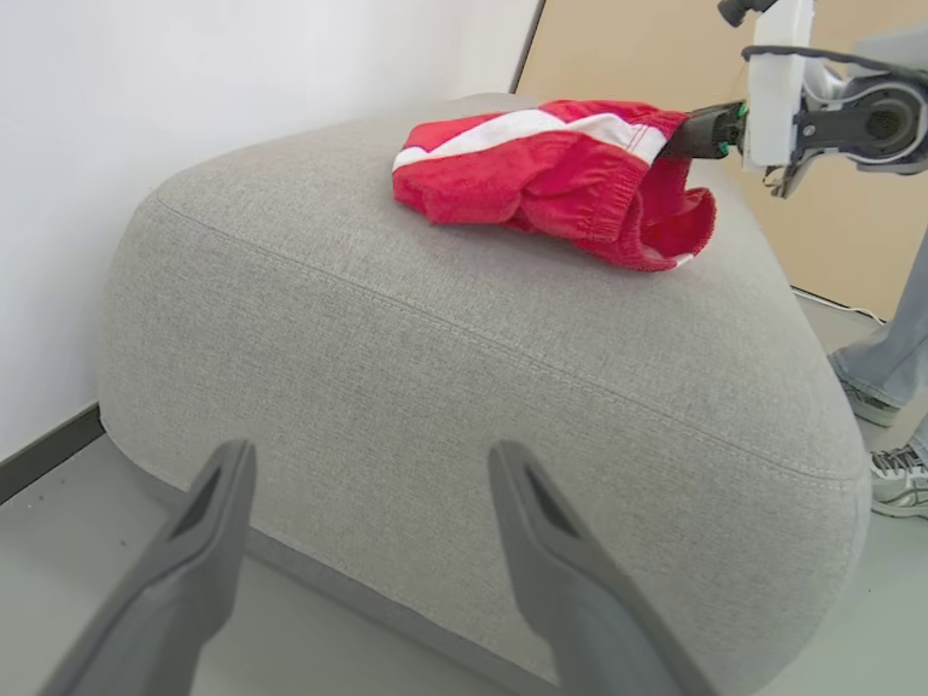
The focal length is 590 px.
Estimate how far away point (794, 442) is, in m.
0.332
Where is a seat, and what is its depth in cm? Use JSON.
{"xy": [457, 357], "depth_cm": 35.7}
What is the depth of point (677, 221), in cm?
40.2
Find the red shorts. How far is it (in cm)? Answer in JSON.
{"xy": [552, 180], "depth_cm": 37.1}
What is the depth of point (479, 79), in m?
1.300
